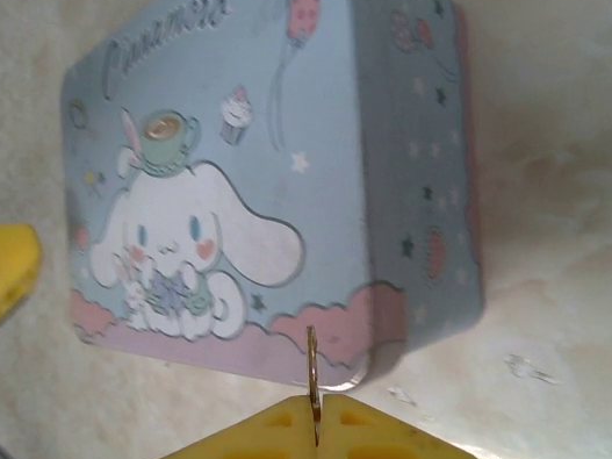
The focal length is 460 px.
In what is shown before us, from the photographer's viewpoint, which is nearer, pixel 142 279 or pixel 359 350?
pixel 359 350

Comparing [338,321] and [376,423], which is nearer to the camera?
[376,423]

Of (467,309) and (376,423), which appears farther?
(467,309)

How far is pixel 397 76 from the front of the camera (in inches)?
4.88

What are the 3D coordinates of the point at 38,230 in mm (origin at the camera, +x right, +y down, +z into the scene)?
(-269, 1, 464)

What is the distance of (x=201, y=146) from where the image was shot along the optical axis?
147 mm

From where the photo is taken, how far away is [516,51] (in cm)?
15.4

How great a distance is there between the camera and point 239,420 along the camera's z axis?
0.252 metres

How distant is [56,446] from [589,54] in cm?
52.2

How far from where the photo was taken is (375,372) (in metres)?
0.109

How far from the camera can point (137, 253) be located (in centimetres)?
17.6

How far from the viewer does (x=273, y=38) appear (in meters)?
0.124

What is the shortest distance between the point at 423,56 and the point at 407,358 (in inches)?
4.45

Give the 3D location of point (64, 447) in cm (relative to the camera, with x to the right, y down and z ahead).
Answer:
(-23.0, 20.7, 42.7)

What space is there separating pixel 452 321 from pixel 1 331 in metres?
0.604

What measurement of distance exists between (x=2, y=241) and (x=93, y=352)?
0.222 meters

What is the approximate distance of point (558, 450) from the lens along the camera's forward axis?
14.4 cm
